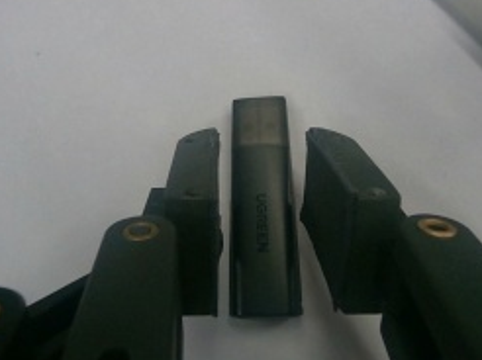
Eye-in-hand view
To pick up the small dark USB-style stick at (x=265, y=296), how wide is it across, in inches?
0.6 in.

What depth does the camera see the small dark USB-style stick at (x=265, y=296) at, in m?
0.098 m.

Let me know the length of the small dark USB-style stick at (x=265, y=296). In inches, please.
2.2 in.

